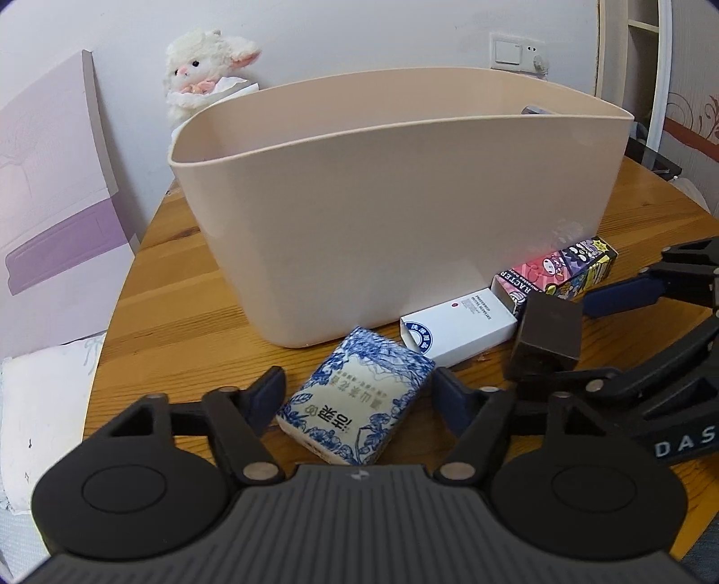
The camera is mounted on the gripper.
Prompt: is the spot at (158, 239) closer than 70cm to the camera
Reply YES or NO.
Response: YES

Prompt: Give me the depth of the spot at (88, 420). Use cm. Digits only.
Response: 15.7

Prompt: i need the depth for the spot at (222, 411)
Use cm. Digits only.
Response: 8.5

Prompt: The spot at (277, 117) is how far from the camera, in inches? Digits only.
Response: 10.1

